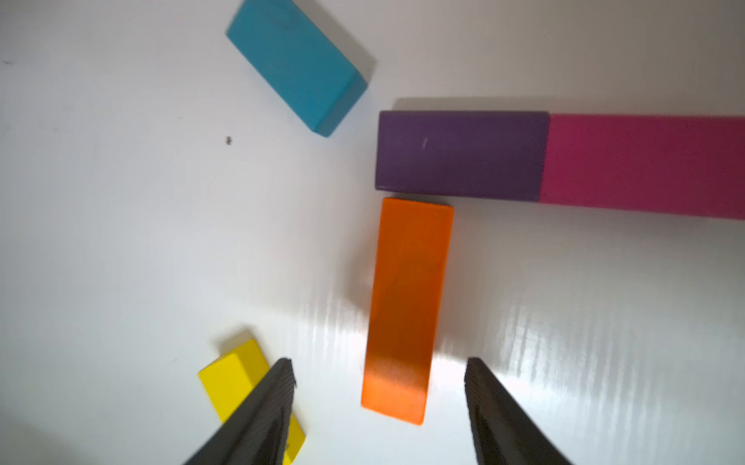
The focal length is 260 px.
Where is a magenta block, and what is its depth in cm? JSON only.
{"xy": [648, 163], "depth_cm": 8.1}
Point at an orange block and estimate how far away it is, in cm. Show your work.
Location: (415, 223)
Opposite edges: (388, 415), (419, 202)
Apparent size = √((419 - 388)² + (415 - 202)²) = 215 px
Actual size ≈ 8.4 cm
Distance = focal length · actual size / apparent size = 260 · 8.4 / 215 = 10.2 cm
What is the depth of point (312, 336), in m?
0.130
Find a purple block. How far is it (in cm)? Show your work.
Location: (466, 154)
Opposite edges: (378, 146), (544, 157)
Apparent size = √((544 - 378)² + (157 - 146)²) = 166 px
Actual size ≈ 5.7 cm
Distance = focal length · actual size / apparent size = 260 · 5.7 / 166 = 8.9 cm
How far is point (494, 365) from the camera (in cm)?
11.3
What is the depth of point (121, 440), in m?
0.166
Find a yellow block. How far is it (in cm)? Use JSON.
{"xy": [231, 376], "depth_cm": 12.9}
